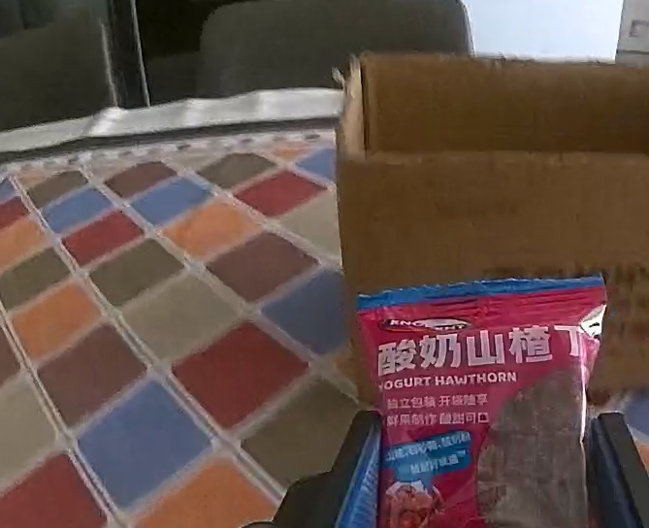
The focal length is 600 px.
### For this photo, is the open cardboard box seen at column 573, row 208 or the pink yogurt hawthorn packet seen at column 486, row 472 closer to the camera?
pink yogurt hawthorn packet

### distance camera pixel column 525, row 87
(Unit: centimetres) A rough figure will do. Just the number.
34

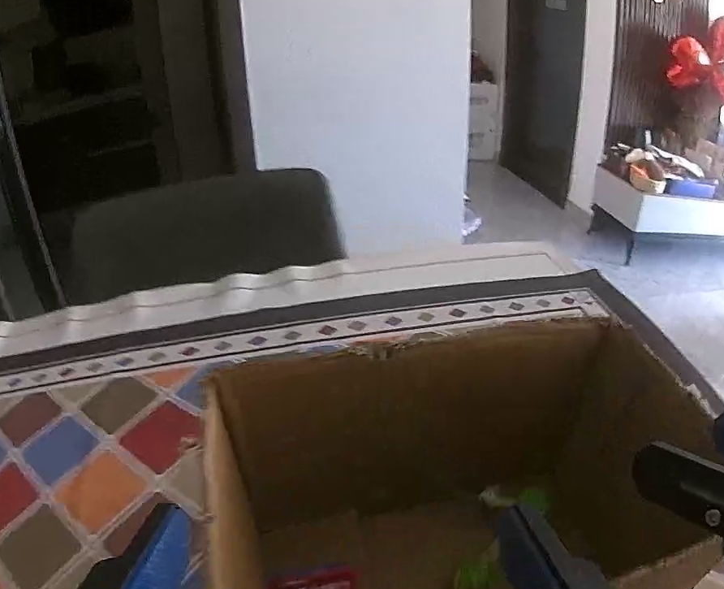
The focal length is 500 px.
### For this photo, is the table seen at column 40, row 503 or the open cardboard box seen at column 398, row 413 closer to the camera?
open cardboard box

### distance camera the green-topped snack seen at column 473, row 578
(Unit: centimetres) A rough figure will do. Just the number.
26

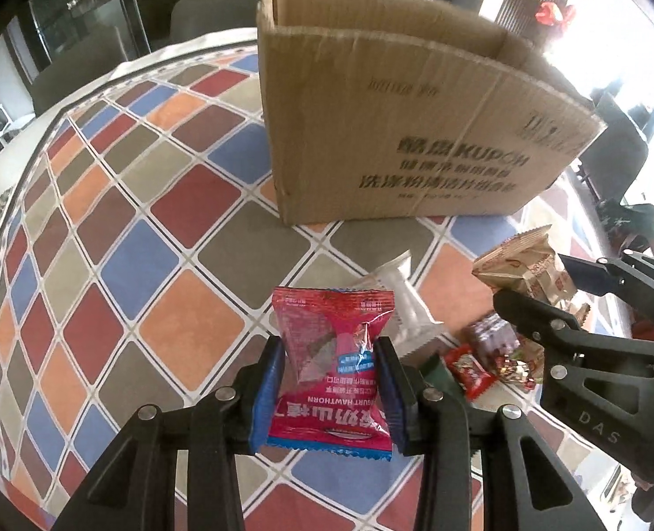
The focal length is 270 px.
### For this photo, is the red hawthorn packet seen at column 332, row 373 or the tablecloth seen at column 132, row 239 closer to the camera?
red hawthorn packet

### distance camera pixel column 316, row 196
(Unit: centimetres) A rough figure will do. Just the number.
17

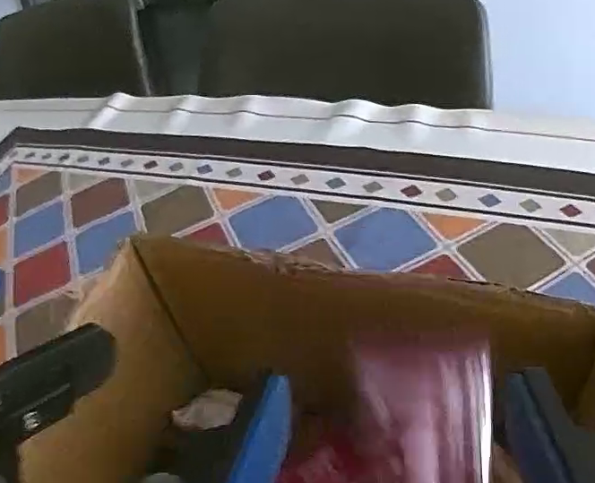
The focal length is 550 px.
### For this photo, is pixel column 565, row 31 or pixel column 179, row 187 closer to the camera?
pixel column 179, row 187

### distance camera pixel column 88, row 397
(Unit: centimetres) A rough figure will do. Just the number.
25

